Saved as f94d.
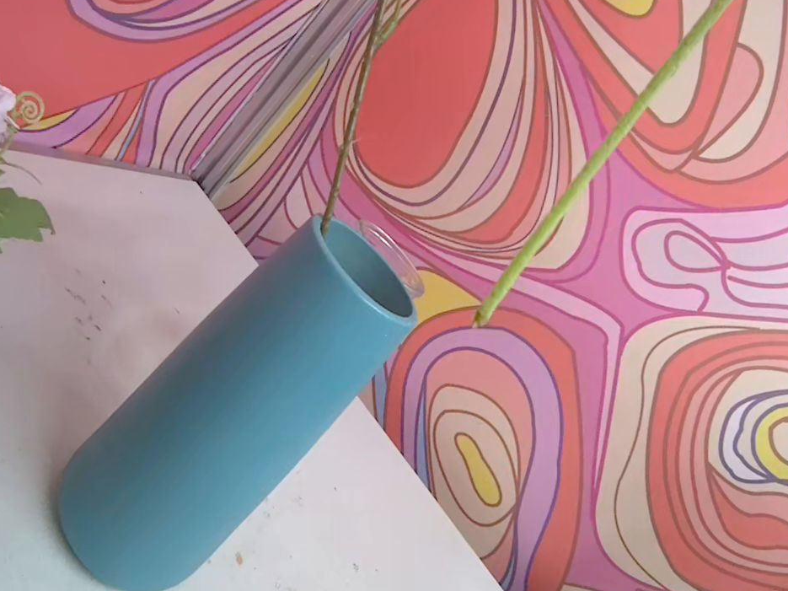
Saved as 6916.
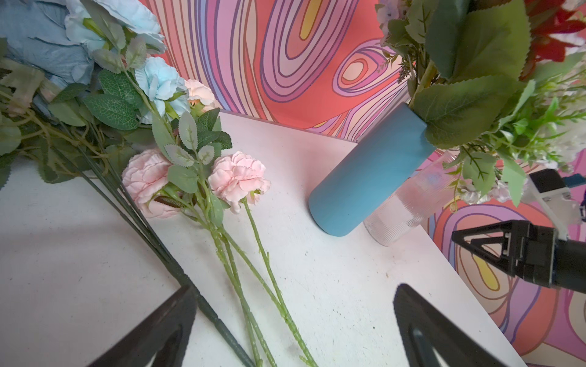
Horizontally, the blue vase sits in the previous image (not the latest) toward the left.
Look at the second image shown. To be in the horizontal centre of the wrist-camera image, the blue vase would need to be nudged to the left.
